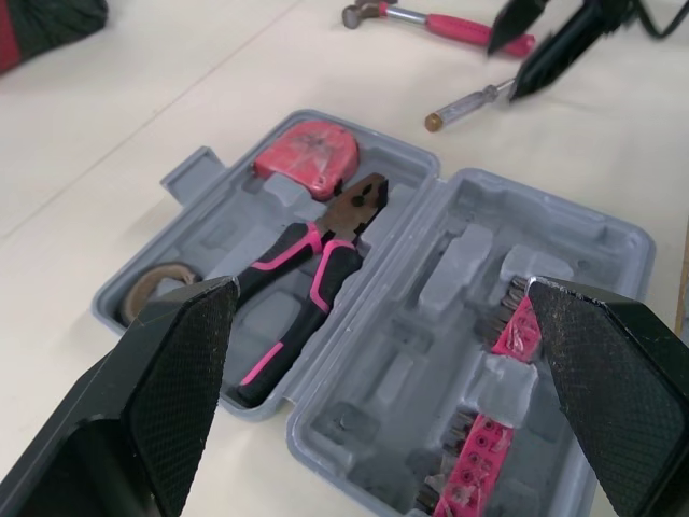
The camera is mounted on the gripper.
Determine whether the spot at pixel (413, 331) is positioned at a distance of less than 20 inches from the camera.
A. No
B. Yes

B

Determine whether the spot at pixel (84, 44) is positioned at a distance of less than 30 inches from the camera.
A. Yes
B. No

A

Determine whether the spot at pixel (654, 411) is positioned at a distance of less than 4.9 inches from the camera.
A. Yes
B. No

A

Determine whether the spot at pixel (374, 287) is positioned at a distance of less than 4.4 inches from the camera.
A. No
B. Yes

A

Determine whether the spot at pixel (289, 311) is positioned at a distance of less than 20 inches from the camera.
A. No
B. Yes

B

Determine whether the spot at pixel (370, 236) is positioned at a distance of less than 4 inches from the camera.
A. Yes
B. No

B

